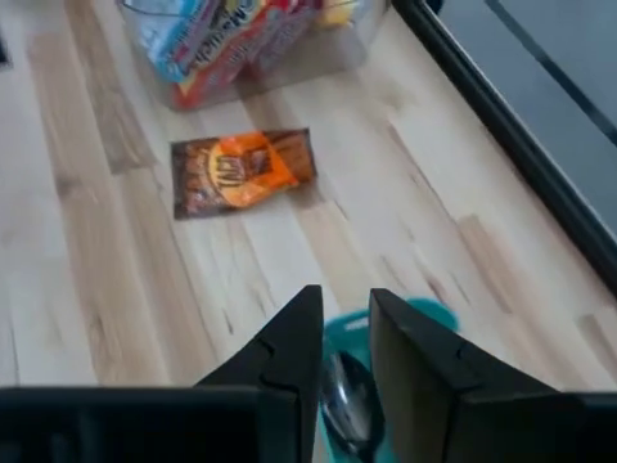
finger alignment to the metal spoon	0.7 inches to the right, 5.7 inches down
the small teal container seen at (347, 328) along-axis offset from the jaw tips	5.1 inches
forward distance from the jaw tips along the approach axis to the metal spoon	4.8 inches
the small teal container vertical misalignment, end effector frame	3.6 inches down
